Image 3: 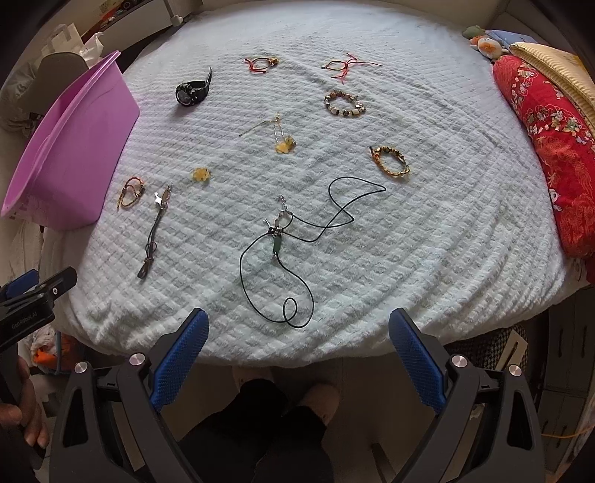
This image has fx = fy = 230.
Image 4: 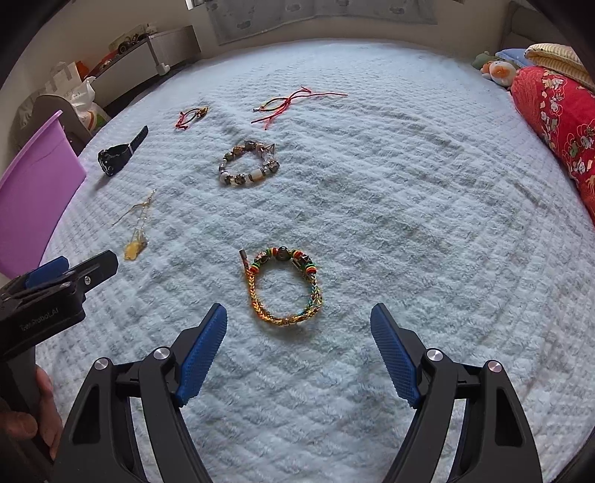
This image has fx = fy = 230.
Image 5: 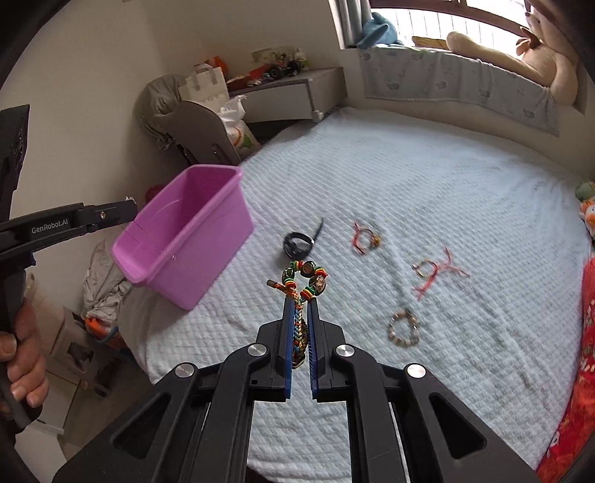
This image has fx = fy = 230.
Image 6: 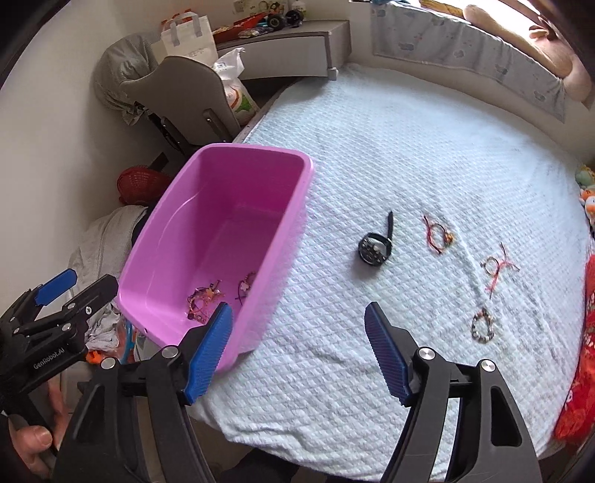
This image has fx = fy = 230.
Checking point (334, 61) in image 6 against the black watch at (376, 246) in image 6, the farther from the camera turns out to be point (334, 61) in image 6.
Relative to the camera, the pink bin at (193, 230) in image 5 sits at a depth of 423 mm.
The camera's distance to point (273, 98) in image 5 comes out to 897 mm.
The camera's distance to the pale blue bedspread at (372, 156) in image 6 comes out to 566 mm.
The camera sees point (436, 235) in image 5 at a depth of 496 mm.
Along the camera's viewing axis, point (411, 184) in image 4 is 177 mm out.
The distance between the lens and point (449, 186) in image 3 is 284 mm.
